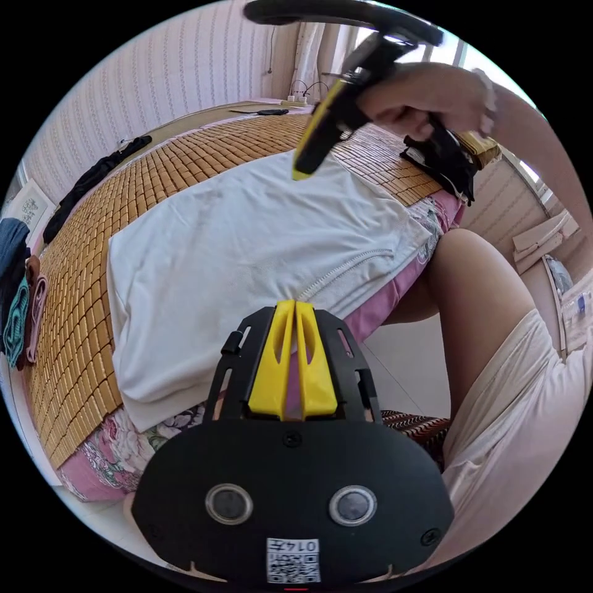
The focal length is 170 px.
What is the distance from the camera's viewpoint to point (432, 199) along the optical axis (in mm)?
369

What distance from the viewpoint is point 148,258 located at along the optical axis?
20.0 centimetres

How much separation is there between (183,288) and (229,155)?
0.434m

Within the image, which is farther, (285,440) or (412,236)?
(412,236)

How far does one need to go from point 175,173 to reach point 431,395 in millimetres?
1467

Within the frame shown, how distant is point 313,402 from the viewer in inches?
2.46

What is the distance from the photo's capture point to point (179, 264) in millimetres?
201

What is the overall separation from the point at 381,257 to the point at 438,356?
102.4cm

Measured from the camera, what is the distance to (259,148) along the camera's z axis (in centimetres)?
38.1

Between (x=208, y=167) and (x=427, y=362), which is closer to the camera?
(x=208, y=167)

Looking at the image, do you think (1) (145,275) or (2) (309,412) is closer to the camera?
(2) (309,412)

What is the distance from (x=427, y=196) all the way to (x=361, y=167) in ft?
0.712

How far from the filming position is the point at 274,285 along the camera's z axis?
206mm

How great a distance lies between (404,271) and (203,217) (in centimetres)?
34.2

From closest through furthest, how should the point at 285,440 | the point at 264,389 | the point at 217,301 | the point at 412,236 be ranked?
the point at 285,440, the point at 264,389, the point at 217,301, the point at 412,236

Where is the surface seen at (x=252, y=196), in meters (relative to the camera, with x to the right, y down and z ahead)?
(-0.076, -0.177, 0.255)

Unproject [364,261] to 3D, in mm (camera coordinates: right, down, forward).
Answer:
(96, -59, 240)

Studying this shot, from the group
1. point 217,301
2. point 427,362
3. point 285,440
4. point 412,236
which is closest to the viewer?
point 285,440

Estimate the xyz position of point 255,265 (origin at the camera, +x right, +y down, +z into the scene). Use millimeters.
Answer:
(-54, -46, 211)

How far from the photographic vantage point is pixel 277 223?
24.0 centimetres

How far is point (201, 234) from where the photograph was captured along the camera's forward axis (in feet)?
0.722

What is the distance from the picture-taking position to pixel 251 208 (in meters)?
0.244

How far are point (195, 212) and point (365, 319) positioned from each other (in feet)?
1.016
